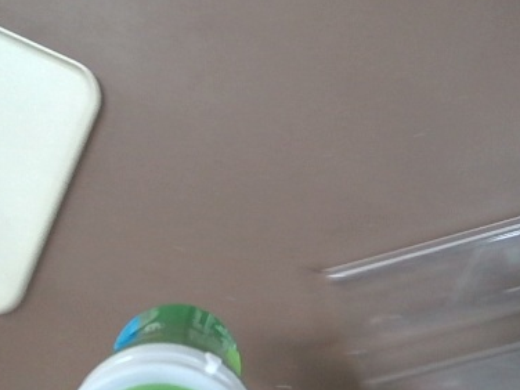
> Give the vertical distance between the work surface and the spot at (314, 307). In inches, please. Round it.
0
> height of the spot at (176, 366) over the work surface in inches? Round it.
16
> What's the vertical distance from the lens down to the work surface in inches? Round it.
21
